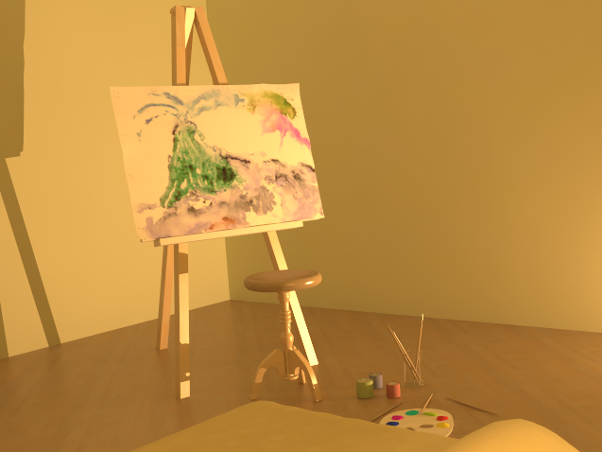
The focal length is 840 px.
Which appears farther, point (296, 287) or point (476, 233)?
point (476, 233)

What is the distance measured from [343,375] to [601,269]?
5.15 ft

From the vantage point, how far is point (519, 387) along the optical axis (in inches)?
144

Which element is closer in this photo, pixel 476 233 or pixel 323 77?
pixel 476 233

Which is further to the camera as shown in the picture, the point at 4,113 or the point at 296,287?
the point at 4,113

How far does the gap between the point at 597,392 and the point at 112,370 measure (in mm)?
2443

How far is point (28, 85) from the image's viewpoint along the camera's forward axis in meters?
5.03

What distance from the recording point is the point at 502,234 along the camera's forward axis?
4858 millimetres

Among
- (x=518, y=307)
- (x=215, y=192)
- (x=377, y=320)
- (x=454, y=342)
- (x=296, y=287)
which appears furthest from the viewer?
(x=377, y=320)

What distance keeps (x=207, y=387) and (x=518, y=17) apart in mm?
2608

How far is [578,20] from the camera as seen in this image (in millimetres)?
4451

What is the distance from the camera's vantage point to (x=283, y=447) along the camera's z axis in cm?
192

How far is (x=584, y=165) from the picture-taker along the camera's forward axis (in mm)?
4511

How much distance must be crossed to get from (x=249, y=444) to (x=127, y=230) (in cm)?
382

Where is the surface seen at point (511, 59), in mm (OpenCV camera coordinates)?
(1171, -925, 4707)

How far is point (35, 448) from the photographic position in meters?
3.28

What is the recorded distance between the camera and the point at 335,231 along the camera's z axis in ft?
18.5

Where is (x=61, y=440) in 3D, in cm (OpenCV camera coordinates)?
(-97, 87, 336)

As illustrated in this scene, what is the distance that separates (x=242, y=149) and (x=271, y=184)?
229 millimetres

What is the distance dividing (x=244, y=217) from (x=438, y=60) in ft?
5.54

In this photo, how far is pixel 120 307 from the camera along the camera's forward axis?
18.2 feet

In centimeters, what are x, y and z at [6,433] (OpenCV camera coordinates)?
(-124, 87, 350)

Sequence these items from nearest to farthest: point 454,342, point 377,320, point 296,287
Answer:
point 296,287 < point 454,342 < point 377,320
